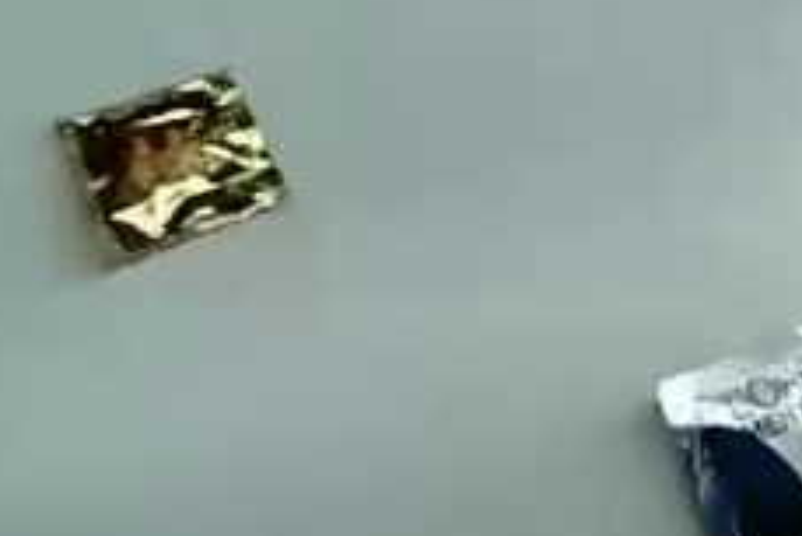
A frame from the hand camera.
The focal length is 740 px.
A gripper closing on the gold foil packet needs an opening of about 0.059 m.
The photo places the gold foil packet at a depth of 0.226 m.
